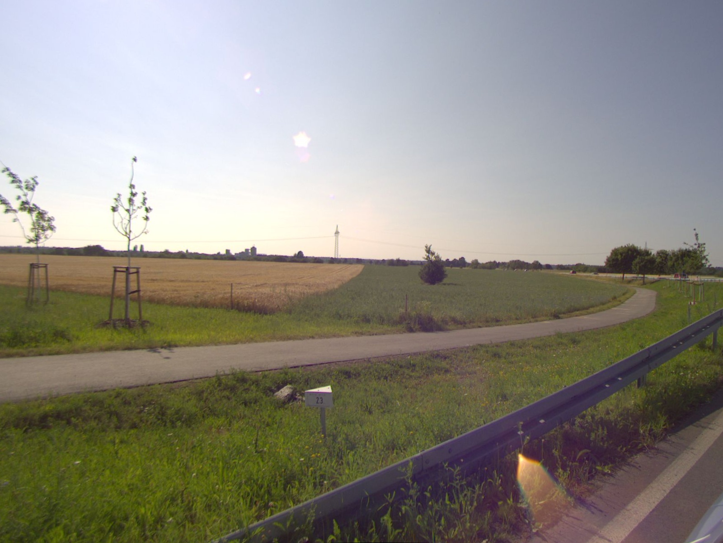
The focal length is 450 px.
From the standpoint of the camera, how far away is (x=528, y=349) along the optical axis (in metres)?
12.6

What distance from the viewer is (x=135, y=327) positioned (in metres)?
13.4

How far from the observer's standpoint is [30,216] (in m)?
20.5

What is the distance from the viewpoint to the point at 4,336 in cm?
979

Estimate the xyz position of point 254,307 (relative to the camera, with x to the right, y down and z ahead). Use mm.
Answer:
(-4533, 1483, 19342)

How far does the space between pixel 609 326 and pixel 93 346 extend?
19995 millimetres

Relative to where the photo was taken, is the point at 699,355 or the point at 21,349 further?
the point at 21,349

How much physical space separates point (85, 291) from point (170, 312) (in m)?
11.0

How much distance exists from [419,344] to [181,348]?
5.95m

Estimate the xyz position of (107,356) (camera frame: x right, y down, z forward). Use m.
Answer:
(-4.96, 1.61, 9.03)

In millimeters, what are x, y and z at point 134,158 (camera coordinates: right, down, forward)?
(-7269, -3507, 14742)

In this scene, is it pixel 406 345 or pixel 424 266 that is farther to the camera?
pixel 424 266

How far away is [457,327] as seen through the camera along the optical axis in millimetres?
17670

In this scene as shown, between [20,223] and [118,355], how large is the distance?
15859 mm

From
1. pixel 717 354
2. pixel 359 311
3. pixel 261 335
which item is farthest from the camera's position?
pixel 359 311

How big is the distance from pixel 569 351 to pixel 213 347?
940 cm

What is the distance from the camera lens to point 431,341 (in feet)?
42.8

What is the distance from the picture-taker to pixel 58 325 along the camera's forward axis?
1257 cm

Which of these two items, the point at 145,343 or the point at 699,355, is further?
the point at 145,343

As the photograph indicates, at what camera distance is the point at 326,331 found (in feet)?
46.3

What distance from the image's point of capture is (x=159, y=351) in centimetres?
979

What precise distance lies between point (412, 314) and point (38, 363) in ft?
37.8

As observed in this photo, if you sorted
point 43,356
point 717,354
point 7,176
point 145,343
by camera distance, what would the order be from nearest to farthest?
point 717,354 → point 43,356 → point 145,343 → point 7,176
